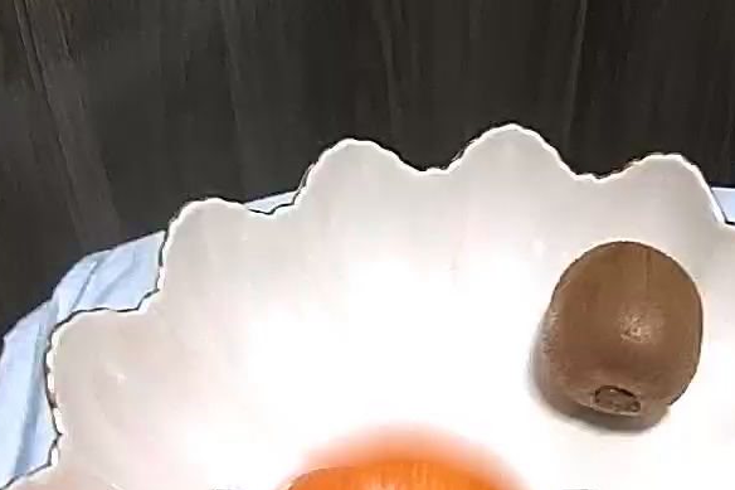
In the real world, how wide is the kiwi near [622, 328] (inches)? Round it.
2 inches
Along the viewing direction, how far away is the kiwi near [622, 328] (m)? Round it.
0.24 metres
